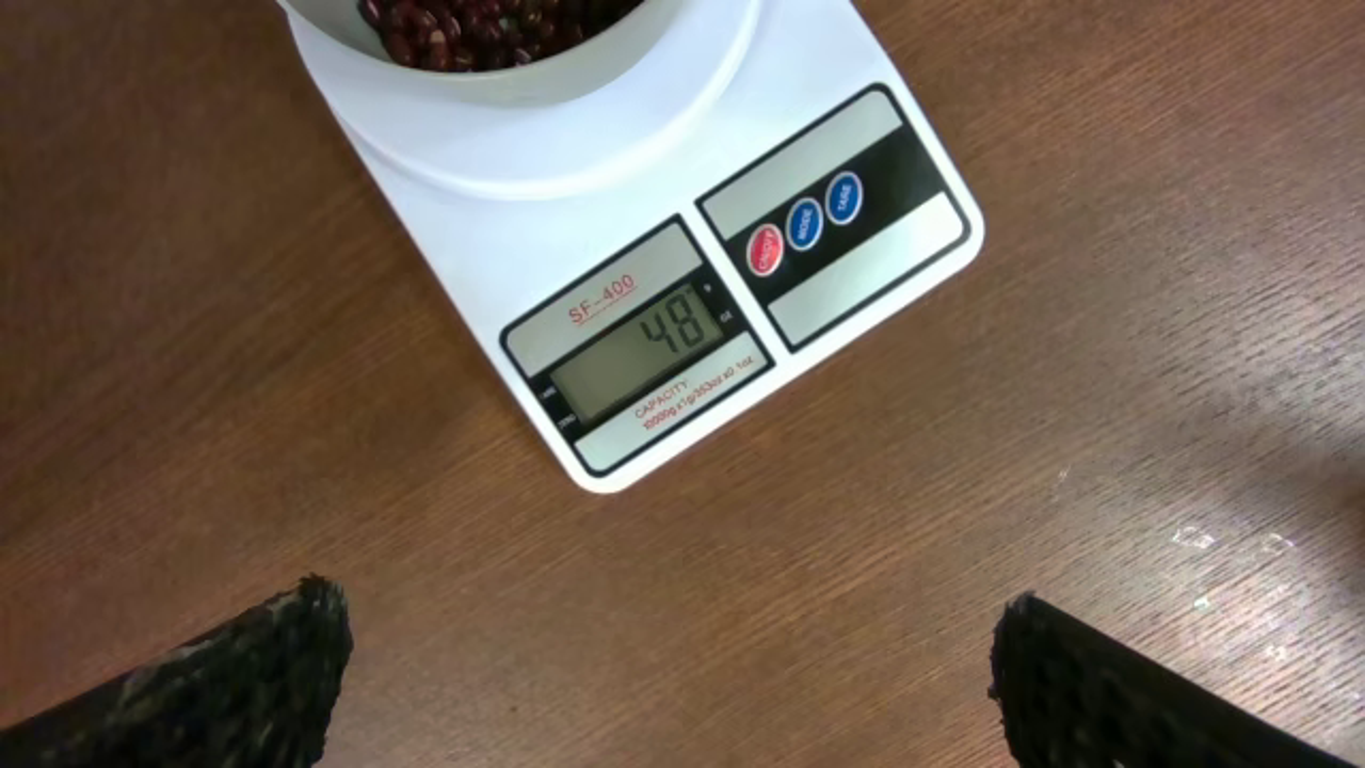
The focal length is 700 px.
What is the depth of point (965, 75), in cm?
22.8
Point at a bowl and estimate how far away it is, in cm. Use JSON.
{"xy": [561, 77], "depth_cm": 17.1}
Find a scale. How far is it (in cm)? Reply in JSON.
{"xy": [675, 227], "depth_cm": 21.1}
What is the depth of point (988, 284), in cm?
22.7
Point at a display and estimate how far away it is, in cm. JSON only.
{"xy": [670, 331], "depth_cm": 21.3}
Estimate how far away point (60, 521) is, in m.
0.242
